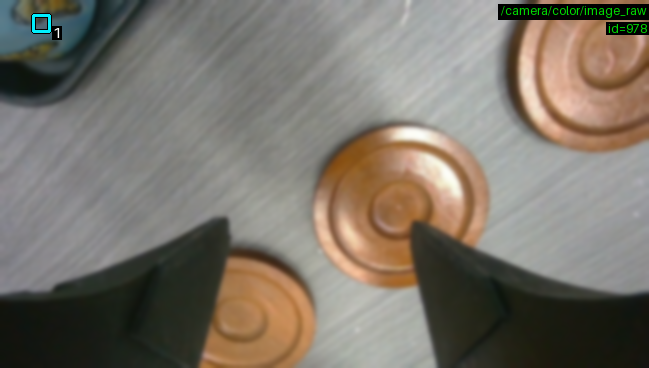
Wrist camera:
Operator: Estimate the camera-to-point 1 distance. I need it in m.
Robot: 0.147 meters
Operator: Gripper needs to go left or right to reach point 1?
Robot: left
